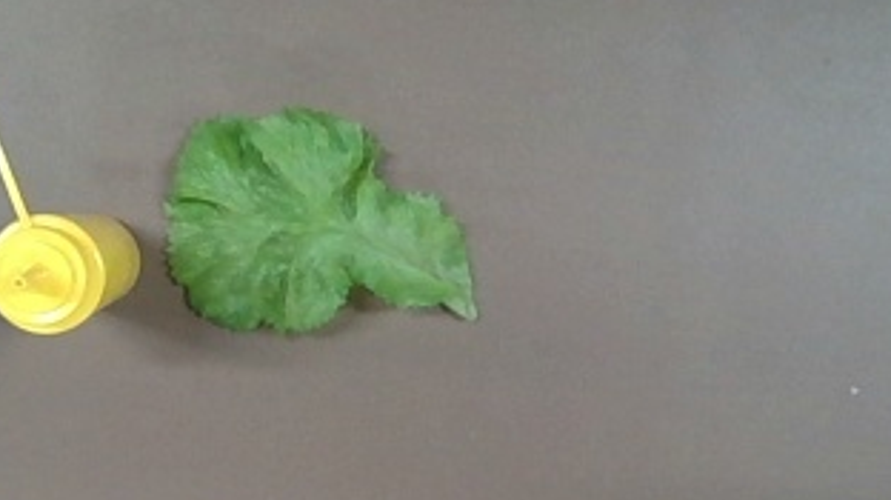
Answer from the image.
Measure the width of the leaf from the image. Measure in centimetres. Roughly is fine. The leaf: about 14 cm.
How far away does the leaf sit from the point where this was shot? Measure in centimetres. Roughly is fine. Maybe 57 cm.
